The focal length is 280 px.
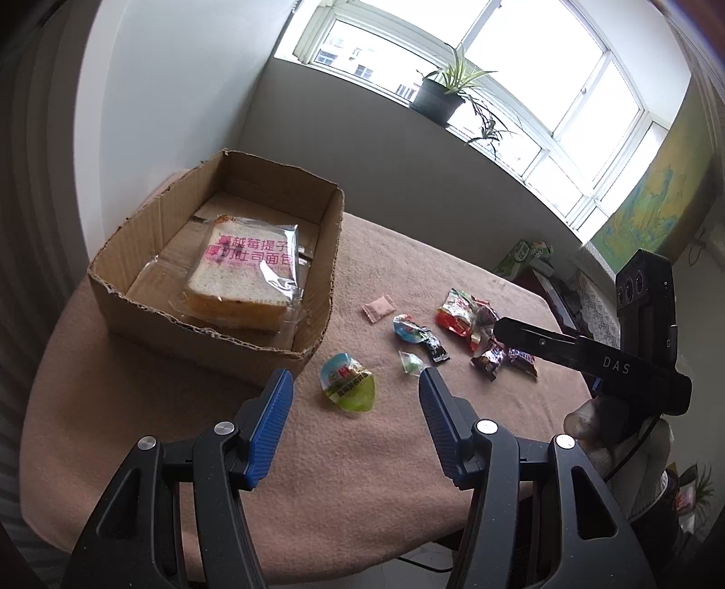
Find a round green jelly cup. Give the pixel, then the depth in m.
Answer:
[349,383], 0.213 m

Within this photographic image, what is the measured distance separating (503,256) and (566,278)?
53.4cm

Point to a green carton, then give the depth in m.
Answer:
(526,254), 0.996 m

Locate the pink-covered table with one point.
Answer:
[181, 408]

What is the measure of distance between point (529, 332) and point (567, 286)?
1.422m

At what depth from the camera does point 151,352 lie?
16.3 centimetres

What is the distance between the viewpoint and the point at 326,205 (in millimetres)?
351

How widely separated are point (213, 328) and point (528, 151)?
6.764 ft

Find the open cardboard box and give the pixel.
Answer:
(317,254)

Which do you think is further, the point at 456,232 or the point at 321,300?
the point at 456,232

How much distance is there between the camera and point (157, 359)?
164 mm

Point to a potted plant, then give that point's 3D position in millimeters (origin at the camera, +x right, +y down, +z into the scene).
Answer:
(442, 95), at (249, -597, 624)

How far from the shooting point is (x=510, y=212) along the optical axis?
3.060 feet

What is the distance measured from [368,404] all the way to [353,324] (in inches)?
3.57

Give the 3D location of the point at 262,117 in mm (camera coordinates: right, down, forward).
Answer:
(-269, -519, 634)

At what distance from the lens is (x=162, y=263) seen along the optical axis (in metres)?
0.215

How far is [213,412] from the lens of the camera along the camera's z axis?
163 mm

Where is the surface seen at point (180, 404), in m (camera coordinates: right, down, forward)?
(-0.121, 0.071, 0.154)

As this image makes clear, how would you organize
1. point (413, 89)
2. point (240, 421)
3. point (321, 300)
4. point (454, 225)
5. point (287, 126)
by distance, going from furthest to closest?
point (413, 89) → point (454, 225) → point (287, 126) → point (321, 300) → point (240, 421)

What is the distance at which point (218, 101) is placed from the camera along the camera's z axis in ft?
1.228

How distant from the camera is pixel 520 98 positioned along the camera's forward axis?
46.26 inches

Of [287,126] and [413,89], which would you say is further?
[413,89]
